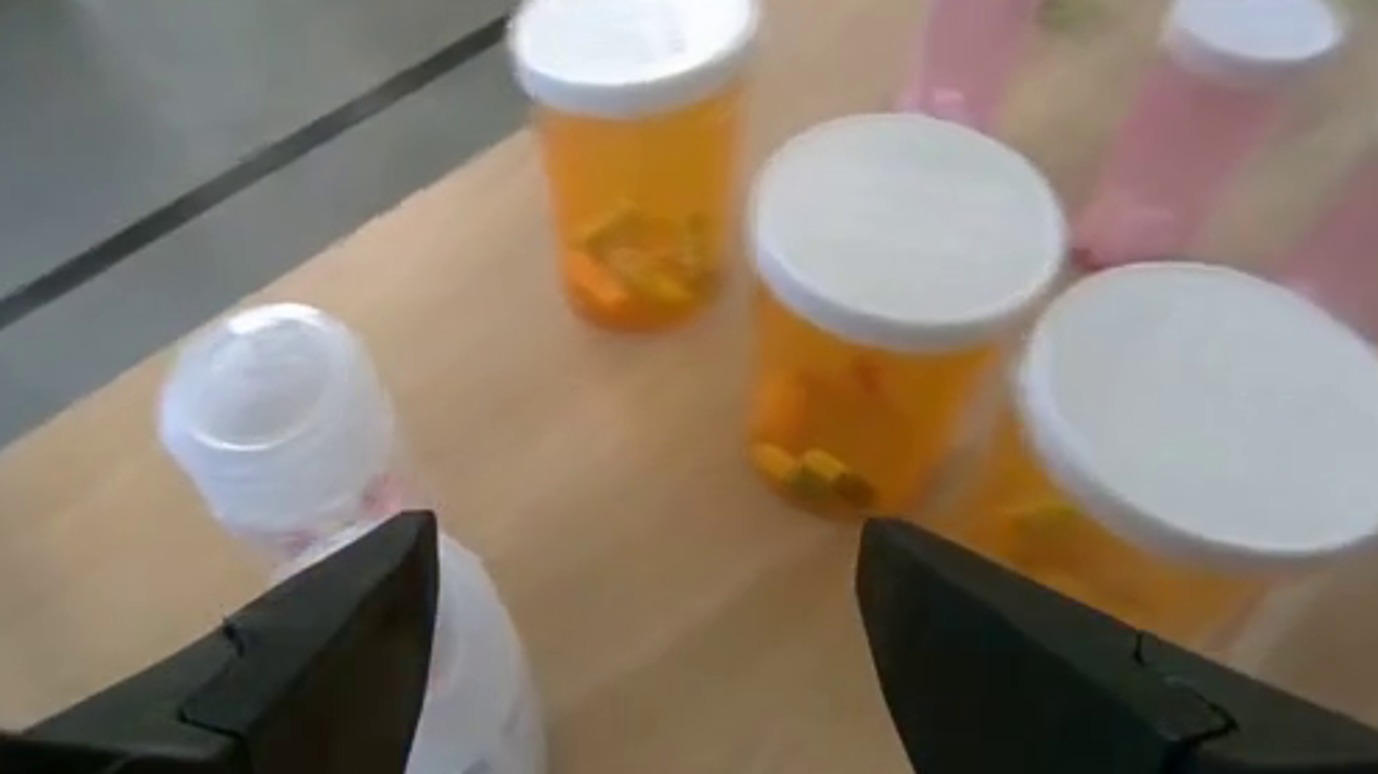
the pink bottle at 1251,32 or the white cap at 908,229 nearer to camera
the white cap
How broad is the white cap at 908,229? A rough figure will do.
about 45 millimeters
